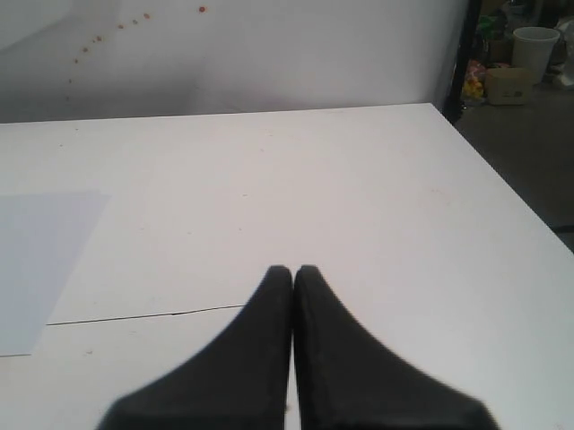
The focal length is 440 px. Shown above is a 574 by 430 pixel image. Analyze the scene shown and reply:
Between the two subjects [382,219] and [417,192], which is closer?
[382,219]

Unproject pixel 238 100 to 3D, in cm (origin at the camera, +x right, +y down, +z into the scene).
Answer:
(-8.1, -16.1, 73.9)

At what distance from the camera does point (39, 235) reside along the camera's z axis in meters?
0.434

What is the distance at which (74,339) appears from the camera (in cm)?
33.0

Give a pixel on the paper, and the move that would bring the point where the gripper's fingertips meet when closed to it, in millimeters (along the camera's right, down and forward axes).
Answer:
(36, 268), offset (-223, 29, 275)

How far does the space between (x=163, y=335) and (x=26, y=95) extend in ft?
1.857

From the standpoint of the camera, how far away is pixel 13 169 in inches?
21.34

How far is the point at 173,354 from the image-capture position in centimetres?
31.7

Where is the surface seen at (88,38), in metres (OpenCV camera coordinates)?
(-0.299, -0.240, 0.672)

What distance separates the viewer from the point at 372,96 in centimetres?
74.5

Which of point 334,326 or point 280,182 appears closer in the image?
point 334,326

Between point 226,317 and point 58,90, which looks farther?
point 58,90

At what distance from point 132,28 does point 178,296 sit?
0.476 m

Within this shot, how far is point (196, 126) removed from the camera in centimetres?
64.4

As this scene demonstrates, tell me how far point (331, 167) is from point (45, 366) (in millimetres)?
354

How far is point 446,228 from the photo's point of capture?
43.6cm

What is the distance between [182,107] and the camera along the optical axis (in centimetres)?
74.2

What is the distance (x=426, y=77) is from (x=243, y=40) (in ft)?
1.000
